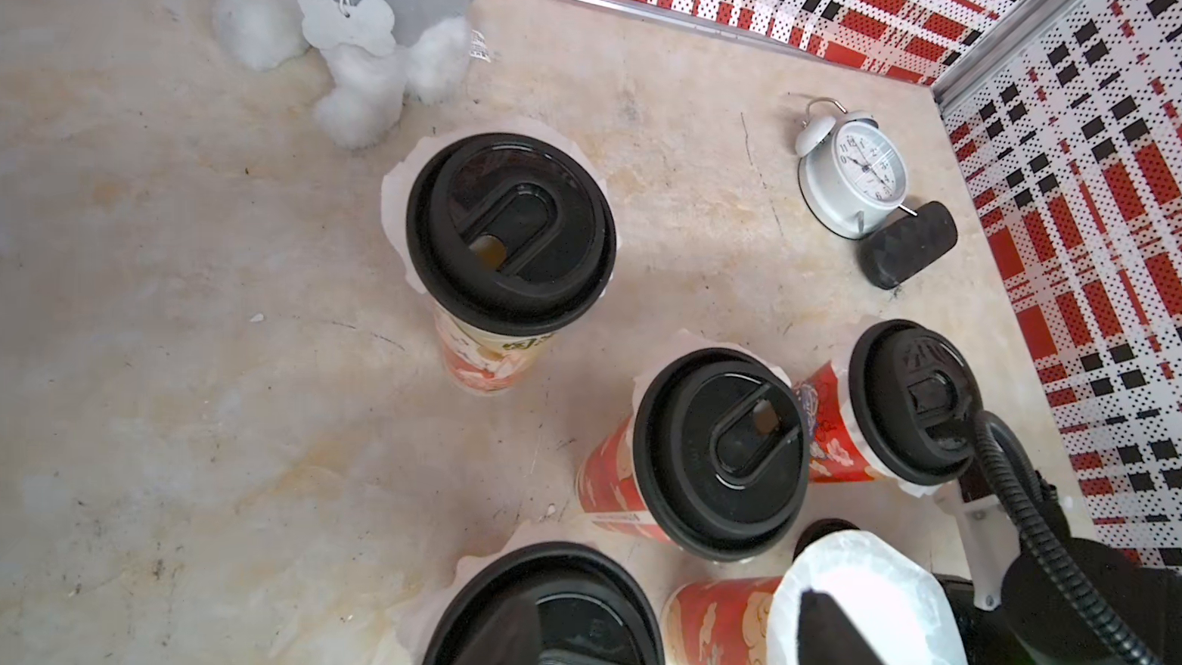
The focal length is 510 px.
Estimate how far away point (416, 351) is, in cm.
35.8
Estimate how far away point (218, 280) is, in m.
0.33
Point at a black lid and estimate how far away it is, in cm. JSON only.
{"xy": [510, 219], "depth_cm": 21.4}
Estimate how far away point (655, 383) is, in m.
0.23
